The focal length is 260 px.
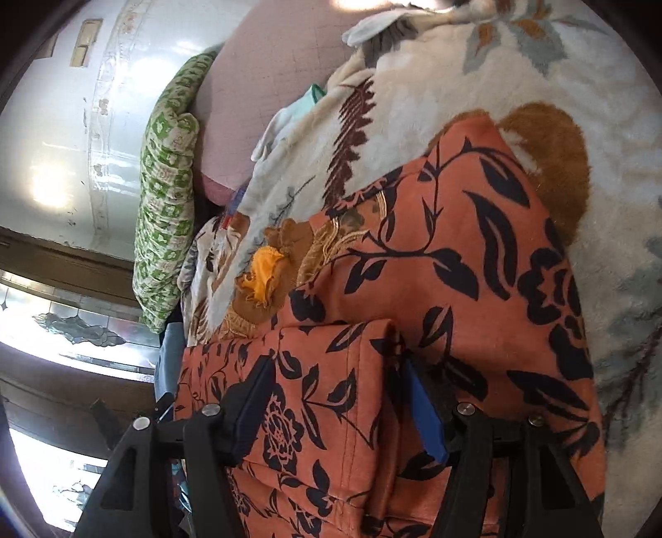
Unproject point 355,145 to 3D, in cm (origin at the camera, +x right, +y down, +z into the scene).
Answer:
(1.7, -13.0, 20.0)

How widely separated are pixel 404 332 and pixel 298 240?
0.411 feet

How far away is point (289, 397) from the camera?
136 mm

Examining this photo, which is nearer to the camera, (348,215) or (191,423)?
(191,423)

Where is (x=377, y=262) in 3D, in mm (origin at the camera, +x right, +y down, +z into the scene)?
(23, -16, 139)

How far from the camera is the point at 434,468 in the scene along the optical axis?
0.088m

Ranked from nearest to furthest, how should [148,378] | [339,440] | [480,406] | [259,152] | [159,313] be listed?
[480,406], [339,440], [259,152], [159,313], [148,378]

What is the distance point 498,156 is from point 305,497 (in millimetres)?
206

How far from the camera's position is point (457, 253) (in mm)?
99

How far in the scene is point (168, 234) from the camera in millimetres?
449

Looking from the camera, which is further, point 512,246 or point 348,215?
point 348,215

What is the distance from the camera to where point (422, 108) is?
14.6 cm

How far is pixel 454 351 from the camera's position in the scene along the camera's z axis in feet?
0.319

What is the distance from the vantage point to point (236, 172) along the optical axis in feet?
1.355

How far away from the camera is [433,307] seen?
10.9 centimetres

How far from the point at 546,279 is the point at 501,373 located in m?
0.038

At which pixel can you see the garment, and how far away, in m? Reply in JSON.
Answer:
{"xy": [476, 265], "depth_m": 0.090}

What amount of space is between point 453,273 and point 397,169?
0.085 meters

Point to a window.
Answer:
(62, 331)
